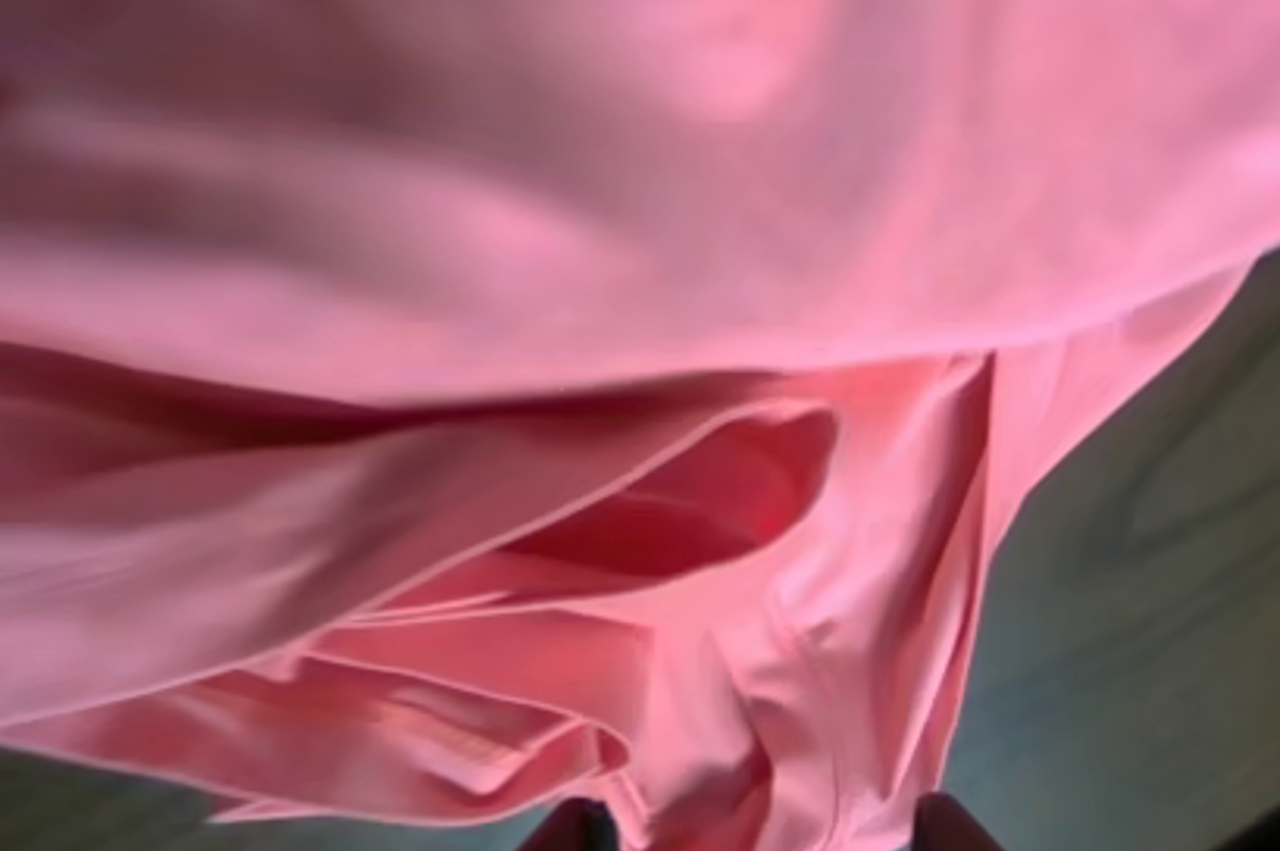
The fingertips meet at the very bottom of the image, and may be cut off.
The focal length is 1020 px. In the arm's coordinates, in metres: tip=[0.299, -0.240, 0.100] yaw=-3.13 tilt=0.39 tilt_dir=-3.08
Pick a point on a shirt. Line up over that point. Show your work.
Shirt: pixel (514, 295)
Spot straight below the gripper: (559, 524)
Offset right in the picture ~ -0.003 m
Offset up in the picture ~ 0.035 m
Picture right, in the arm's axes = (cos(yaw), sin(yaw)) = (cos(-3.13), sin(-3.13)) = (-1.000, -0.012)
Picture up, in the arm's axes = (-sin(yaw), cos(yaw)) = (0.012, -1.000)
Move = offset right * picture right + offset up * picture up = -0.003 * (-1.000, -0.012) + 0.035 * (0.012, -1.000) = (0.003, -0.035) m
New position = tip + move = (0.299, -0.240) + (0.003, -0.035) = (0.302, -0.275) m
Length of the move = sqrt(0.003**2 + (-0.035)**2) = 0.035 m
Lined up already (within 0.02 m)? 0.035 >= 0.02, so no
